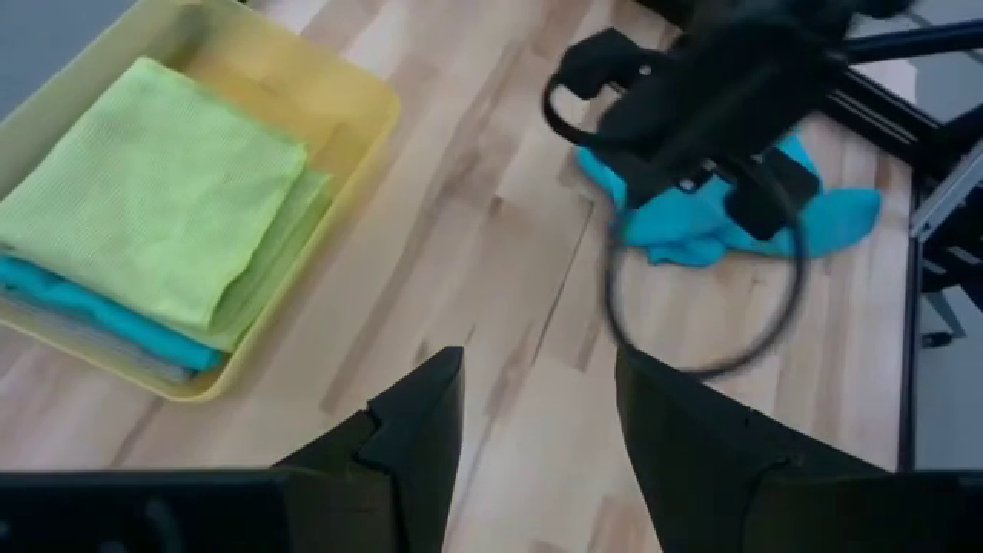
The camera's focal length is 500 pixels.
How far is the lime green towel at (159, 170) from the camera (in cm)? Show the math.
Physical size ≈ 14.4 cm
Opposite edges: (95, 290), (204, 89)
Size in the image = √((204 - 95)² + (290 - 89)²) = 229 px
Depth = focal length × physical size / size in the image = 500 × 14.4 / 229 = 31.4 cm
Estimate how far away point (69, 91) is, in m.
0.311
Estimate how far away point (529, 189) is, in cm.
45.2
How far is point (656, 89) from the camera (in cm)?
25.9
